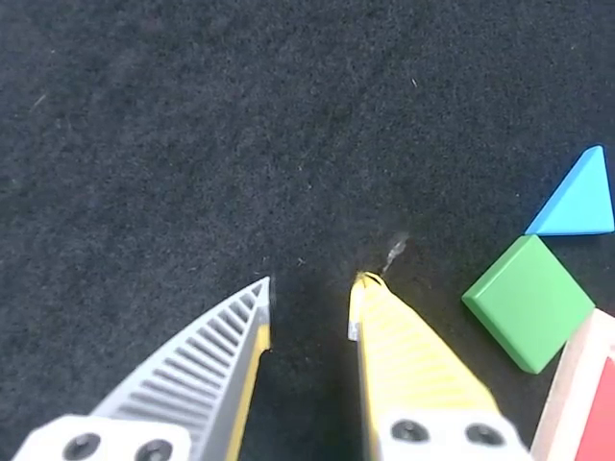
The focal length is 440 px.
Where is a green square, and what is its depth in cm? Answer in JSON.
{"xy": [526, 300], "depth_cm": 15.0}
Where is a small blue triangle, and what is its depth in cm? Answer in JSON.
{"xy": [579, 208], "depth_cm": 15.9}
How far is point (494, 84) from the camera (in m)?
0.17
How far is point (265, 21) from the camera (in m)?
0.16
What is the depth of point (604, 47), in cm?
18.0
